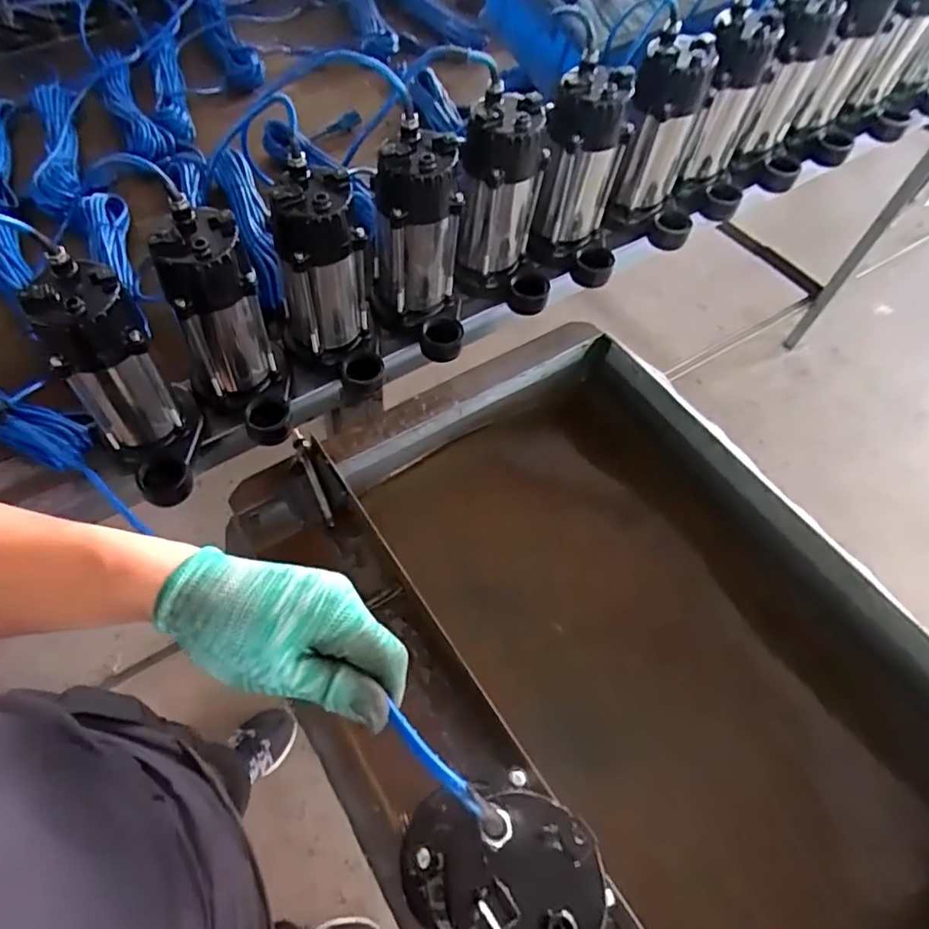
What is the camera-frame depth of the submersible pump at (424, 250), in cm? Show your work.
Edge pixels: (422, 128), (422, 354)
Physical span across the line of sight ≈ 27.6 cm
Apparent span = 354 − 128 = 226 px
Focal length ≈ 610 px
Distance = focal length × physical span ÷ apparent span = 610 × 27.6 ÷ 226 = 74.5 cm
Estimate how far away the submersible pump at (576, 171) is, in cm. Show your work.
Edge pixels: (603, 65), (573, 281)
Physical span across the line of sight ≈ 28.9 cm
Apparent span = √((603 − 573)² + (281 − 65)²) = 218 px
Distance = focal length × physical span ÷ apparent span = 610 × 28.9 ÷ 218 = 80.9 cm
